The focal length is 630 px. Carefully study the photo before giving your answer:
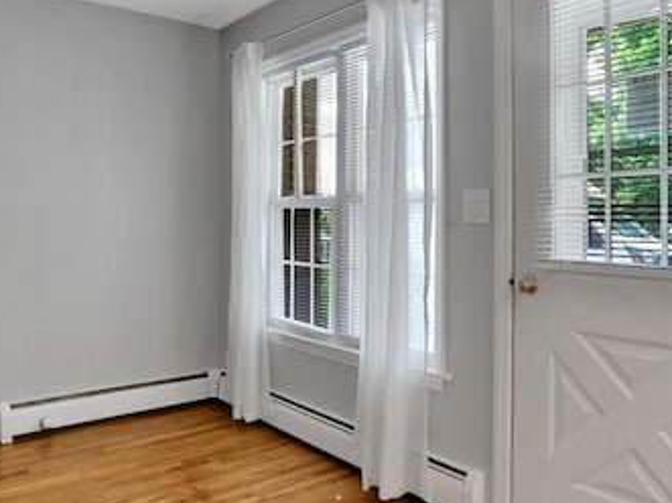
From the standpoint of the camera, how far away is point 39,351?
3.86 metres

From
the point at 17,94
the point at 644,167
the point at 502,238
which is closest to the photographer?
the point at 644,167

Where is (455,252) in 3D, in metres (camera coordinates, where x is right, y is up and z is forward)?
(0.51, 0.00, 2.63)

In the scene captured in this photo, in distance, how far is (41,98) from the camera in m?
3.80

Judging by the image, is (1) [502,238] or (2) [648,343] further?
(1) [502,238]

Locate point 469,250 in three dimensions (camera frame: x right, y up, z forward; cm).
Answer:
(56, 1, 256)

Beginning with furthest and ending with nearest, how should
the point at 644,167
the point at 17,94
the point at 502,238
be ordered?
1. the point at 17,94
2. the point at 502,238
3. the point at 644,167

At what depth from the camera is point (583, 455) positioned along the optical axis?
7.06 feet

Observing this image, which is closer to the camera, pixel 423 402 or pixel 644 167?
pixel 644 167

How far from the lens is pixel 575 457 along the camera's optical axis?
218 centimetres

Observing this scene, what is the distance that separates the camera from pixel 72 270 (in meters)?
3.95

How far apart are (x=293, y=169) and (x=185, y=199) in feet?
3.04

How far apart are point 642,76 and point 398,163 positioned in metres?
1.08

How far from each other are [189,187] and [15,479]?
1992 mm

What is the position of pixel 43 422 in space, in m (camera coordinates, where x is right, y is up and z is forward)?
(-1.65, -0.98, 3.80)

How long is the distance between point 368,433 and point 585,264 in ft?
4.22

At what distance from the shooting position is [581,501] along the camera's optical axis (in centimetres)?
217

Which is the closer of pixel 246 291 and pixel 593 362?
pixel 593 362

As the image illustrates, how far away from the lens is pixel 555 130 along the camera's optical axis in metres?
2.20

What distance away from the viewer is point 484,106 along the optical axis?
8.11 ft

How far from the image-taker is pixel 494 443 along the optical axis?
96.8 inches

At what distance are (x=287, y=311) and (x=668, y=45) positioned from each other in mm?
2651

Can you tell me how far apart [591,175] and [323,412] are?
202cm
